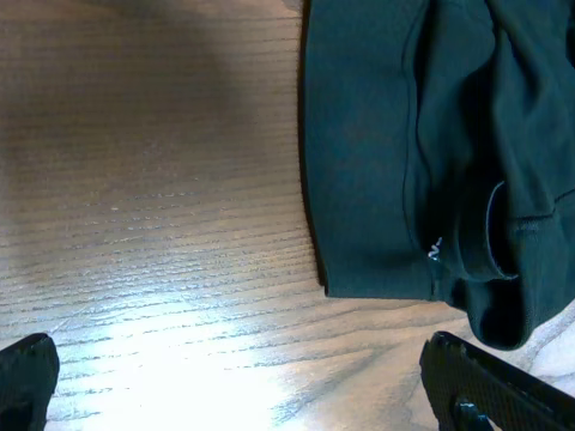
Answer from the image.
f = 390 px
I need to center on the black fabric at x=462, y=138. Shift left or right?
right
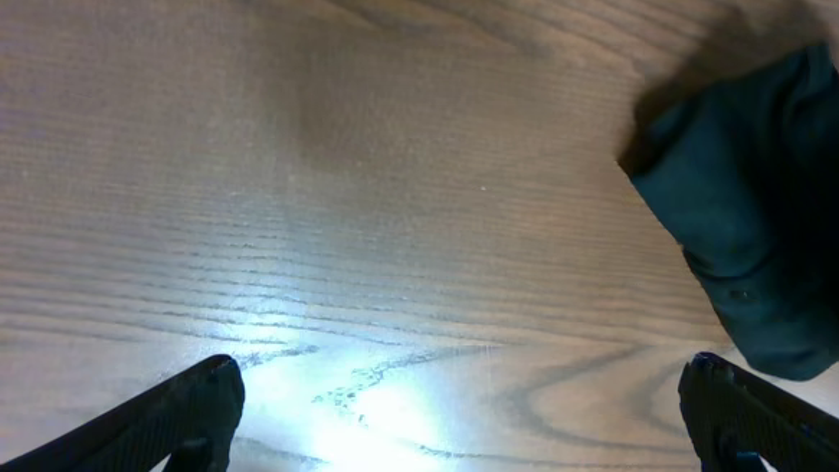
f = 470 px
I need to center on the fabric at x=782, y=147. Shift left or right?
right
